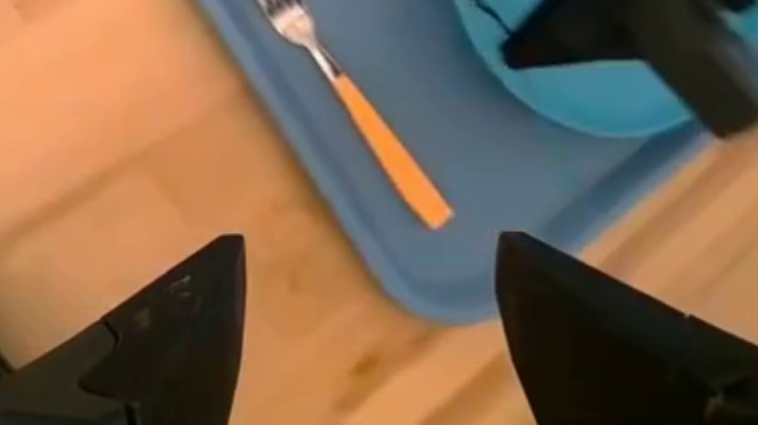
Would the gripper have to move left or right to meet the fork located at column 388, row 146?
Right
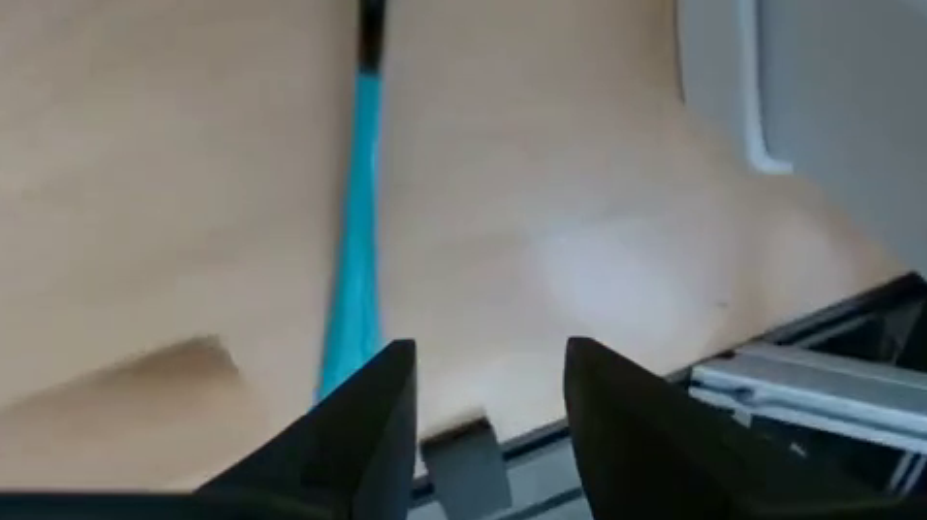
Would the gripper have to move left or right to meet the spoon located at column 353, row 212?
Left
